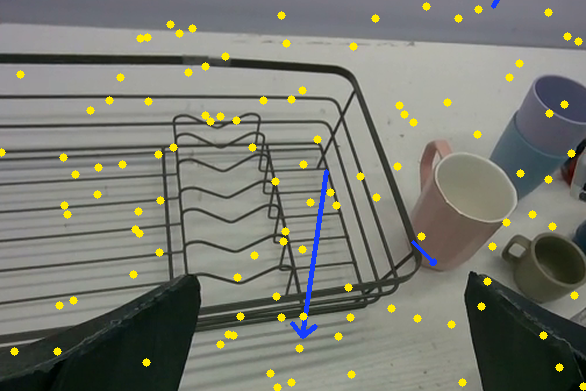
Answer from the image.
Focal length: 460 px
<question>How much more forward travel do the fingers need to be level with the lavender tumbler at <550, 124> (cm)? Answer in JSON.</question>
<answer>{"value_cm": 30.3}</answer>
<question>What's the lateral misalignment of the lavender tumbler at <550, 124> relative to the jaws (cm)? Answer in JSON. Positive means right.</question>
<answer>{"right_cm": 20.9}</answer>
